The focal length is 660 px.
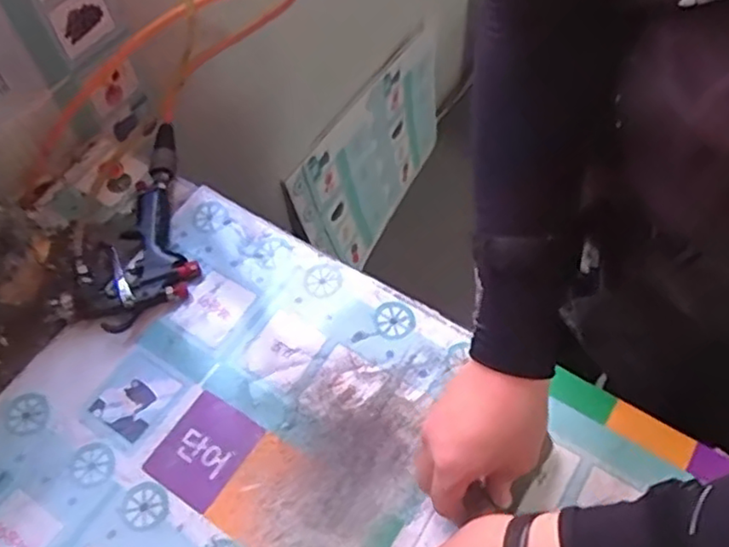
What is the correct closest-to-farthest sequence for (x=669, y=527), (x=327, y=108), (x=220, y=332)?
(x=669, y=527)
(x=220, y=332)
(x=327, y=108)

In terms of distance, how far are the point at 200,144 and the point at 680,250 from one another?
70.4 cm

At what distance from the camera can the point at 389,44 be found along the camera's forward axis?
1.218 metres

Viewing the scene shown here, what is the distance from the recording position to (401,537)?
0.518 m

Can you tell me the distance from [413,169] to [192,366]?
3.323ft

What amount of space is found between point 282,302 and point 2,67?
0.330m

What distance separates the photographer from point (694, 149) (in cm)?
37.0

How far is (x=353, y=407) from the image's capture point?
0.573 metres

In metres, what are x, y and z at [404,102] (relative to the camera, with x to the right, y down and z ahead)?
(0.082, -0.352, 1.353)

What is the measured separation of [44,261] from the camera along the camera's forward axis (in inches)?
23.97

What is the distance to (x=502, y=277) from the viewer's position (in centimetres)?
44.6

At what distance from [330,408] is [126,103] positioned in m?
0.422

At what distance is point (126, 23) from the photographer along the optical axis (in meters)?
0.673

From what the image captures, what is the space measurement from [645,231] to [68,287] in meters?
0.511

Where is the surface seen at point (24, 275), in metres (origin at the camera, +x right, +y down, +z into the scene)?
(-0.304, 0.002, 0.587)

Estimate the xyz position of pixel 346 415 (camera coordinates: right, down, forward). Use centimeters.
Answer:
(-1.6, 12.3, 56.9)

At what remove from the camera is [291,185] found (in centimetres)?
113.7

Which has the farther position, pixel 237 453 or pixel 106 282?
pixel 106 282

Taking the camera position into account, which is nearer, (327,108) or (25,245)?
(25,245)

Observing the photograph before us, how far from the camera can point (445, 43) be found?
1.511 metres

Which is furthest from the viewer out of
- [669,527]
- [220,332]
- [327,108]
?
[327,108]

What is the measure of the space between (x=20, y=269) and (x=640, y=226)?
0.512 m

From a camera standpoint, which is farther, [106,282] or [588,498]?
[106,282]
